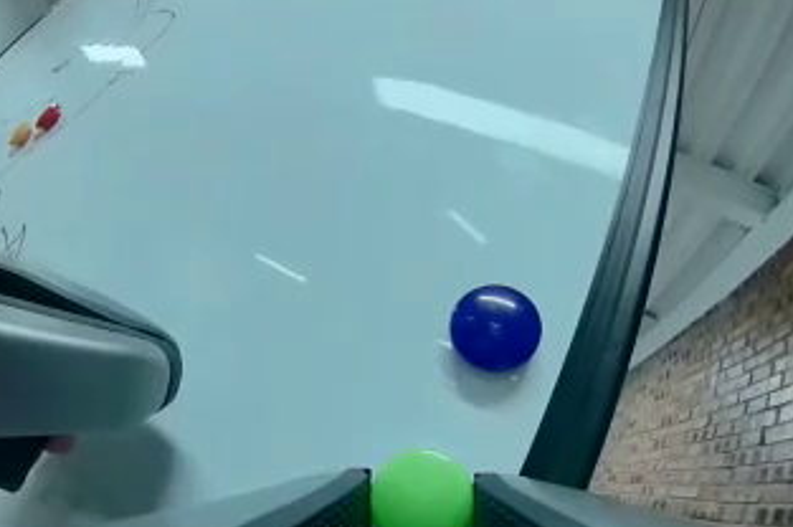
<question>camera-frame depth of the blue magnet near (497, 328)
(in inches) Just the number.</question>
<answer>4.6</answer>
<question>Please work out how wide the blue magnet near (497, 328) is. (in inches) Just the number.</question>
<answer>1.1</answer>
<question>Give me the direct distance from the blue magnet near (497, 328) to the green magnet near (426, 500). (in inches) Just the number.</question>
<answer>2.3</answer>
